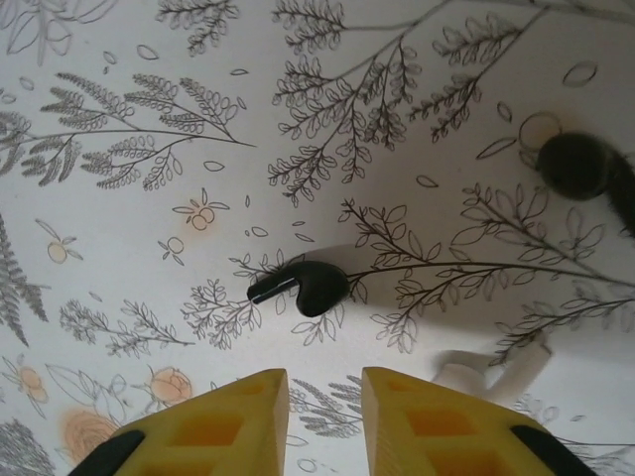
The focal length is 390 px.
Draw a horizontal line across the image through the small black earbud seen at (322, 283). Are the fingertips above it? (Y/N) N
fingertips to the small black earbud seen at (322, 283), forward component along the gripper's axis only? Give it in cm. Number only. 2.4
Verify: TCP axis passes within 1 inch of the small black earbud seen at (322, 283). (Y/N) Y
